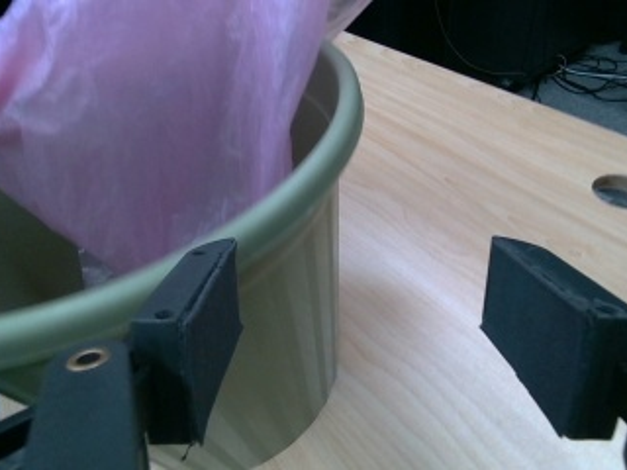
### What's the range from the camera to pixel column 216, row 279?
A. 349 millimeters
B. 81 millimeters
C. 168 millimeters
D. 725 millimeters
B. 81 millimeters

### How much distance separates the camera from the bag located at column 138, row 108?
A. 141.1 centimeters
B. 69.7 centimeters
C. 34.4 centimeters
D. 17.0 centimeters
D. 17.0 centimeters

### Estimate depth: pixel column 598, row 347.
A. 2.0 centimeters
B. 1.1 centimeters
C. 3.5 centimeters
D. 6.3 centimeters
D. 6.3 centimeters

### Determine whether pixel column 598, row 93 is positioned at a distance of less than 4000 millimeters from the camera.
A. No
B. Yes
B. Yes

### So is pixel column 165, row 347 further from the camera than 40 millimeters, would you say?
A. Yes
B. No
A. Yes

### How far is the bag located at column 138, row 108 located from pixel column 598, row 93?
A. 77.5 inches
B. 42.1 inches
A. 77.5 inches

